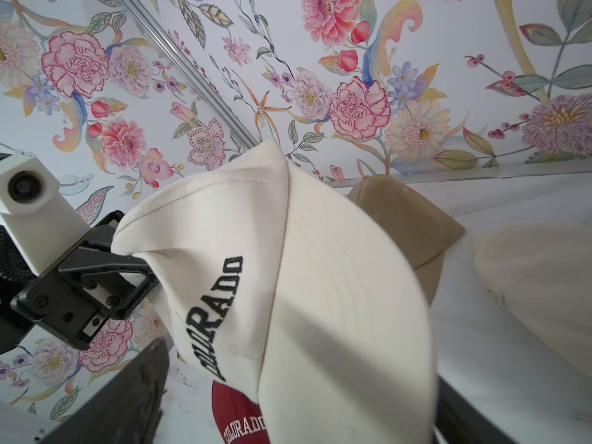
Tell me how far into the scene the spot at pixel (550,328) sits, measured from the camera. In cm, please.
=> Somewhere near 19.5 centimetres.
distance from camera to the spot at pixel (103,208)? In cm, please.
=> Its depth is about 67.1 centimetres.
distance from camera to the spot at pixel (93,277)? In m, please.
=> Around 0.175 metres.
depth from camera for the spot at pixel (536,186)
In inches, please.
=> Estimated at 14.2 inches.
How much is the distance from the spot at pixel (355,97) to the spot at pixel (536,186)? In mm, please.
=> Just about 314 millimetres.
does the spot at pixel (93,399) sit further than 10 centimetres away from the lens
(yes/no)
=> no
